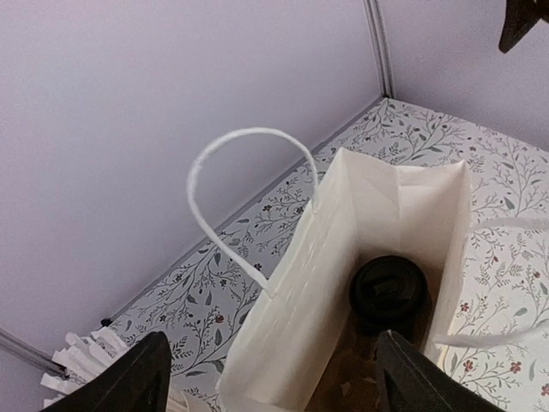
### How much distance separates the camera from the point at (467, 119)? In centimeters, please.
64.3

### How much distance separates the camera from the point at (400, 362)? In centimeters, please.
7.3

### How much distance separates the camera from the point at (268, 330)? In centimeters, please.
18.5

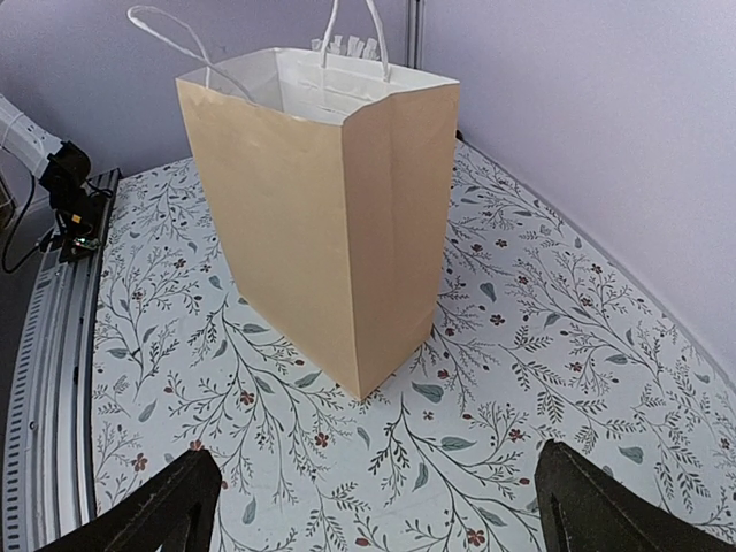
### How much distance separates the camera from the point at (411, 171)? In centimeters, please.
24.4

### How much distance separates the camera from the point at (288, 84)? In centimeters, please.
35.0

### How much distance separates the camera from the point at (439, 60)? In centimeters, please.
77.8

